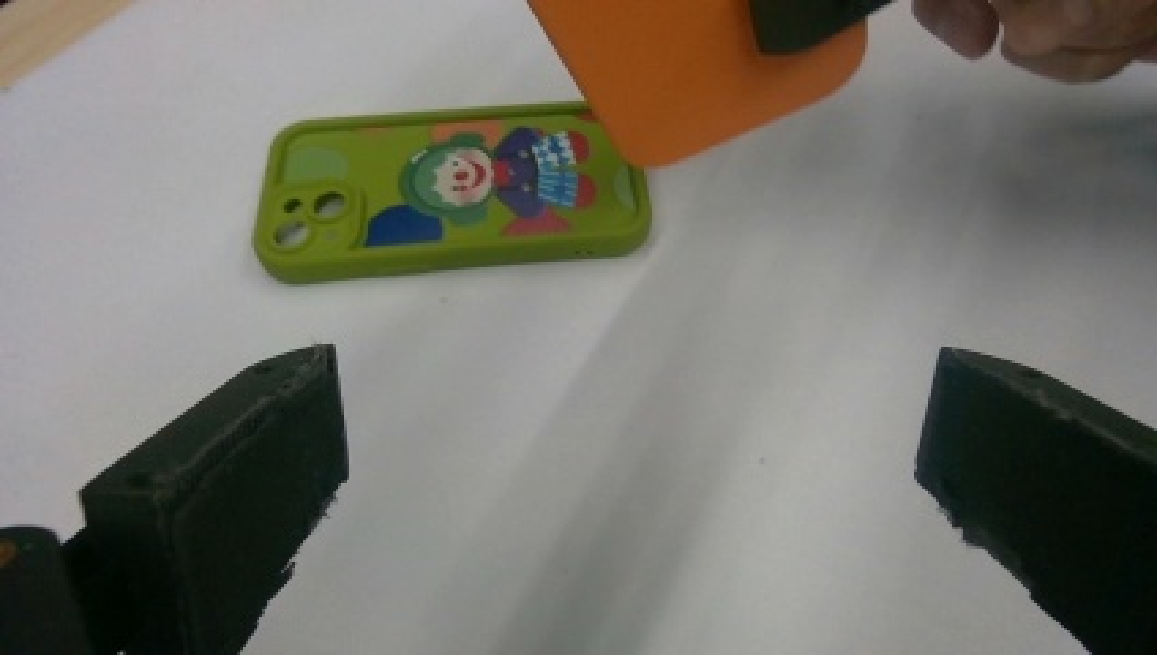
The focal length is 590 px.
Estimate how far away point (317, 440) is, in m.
0.078
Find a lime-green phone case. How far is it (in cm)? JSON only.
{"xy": [500, 184], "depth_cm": 23.5}
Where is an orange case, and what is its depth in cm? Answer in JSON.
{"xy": [680, 83], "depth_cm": 16.0}
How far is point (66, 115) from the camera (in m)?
0.265
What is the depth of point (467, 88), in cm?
27.5
